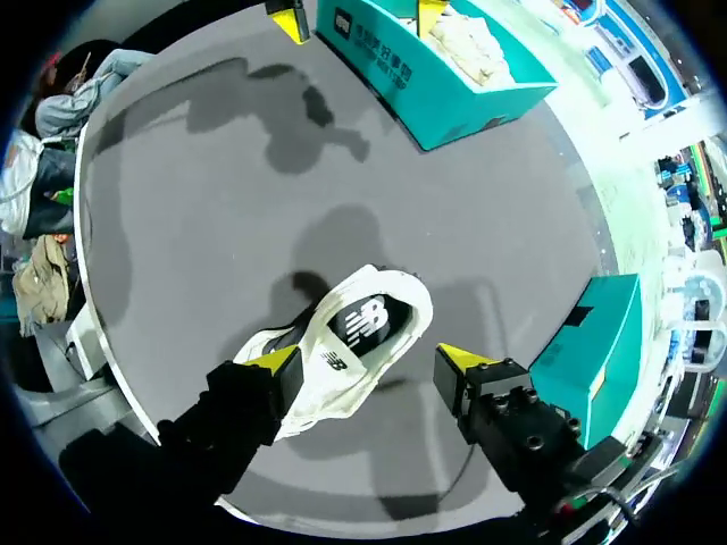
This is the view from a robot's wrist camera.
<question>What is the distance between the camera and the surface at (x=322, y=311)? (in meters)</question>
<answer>Around 0.200 meters</answer>
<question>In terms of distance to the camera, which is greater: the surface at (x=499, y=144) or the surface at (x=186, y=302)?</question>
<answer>The surface at (x=499, y=144)</answer>
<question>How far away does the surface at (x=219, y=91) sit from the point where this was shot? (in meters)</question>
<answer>Around 0.272 meters</answer>
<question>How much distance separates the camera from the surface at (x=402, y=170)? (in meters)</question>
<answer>Around 0.311 meters</answer>
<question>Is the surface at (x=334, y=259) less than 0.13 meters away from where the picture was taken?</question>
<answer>No</answer>
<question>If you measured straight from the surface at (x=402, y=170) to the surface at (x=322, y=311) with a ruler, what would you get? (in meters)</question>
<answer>Around 0.218 meters</answer>
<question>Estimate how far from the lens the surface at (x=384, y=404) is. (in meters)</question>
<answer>Around 0.279 meters</answer>
